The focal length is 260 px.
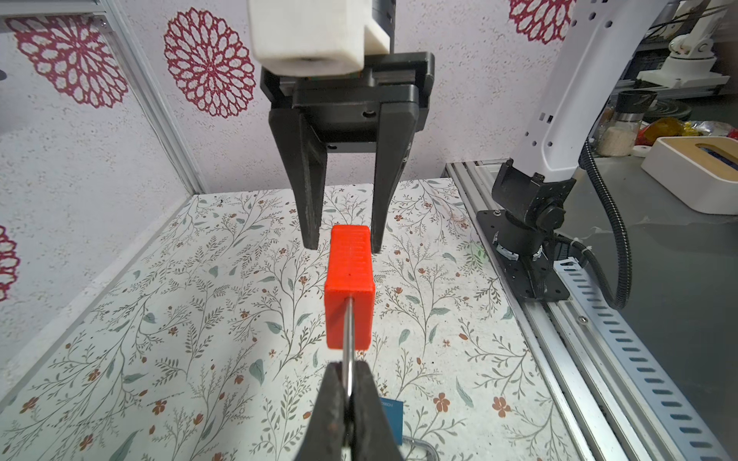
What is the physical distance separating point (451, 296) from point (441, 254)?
85 mm

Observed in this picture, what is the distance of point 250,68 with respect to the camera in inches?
23.75

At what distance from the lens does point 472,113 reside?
621mm

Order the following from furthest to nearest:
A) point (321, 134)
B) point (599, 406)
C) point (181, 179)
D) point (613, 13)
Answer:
1. point (181, 179)
2. point (599, 406)
3. point (613, 13)
4. point (321, 134)

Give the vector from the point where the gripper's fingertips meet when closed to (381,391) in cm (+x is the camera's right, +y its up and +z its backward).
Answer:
(4.3, -13.4, -21.7)

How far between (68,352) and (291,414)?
387 millimetres

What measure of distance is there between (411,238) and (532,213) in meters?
0.20

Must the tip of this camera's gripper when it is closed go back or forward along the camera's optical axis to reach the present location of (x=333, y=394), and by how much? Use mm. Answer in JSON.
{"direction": "back", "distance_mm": 19}

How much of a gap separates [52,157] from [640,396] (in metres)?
0.91

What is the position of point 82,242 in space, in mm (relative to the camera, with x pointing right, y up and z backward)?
(-515, -26, -503)

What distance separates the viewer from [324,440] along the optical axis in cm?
6.1

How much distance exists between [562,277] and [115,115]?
0.92 m

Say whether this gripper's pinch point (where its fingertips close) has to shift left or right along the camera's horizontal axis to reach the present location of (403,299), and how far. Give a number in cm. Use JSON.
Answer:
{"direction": "right", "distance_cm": 8.9}

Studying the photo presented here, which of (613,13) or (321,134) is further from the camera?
(613,13)

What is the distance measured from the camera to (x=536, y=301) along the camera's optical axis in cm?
37.1

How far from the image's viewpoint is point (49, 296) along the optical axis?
17.74 inches

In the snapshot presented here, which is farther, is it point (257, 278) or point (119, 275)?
point (119, 275)

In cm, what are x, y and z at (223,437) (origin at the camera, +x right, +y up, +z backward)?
(-14.1, -22.5, -29.6)

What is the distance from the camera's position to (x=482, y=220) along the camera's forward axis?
0.50m

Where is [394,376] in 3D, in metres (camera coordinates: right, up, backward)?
(0.059, -0.173, -0.322)

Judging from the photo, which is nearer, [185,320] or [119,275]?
[185,320]

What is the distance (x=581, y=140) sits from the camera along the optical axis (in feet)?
1.00

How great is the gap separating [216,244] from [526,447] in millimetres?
579

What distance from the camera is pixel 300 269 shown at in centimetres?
47.8

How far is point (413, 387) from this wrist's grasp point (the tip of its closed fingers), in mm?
265

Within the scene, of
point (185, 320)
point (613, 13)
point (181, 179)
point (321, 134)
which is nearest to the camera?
point (321, 134)

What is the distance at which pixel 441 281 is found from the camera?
0.42 metres
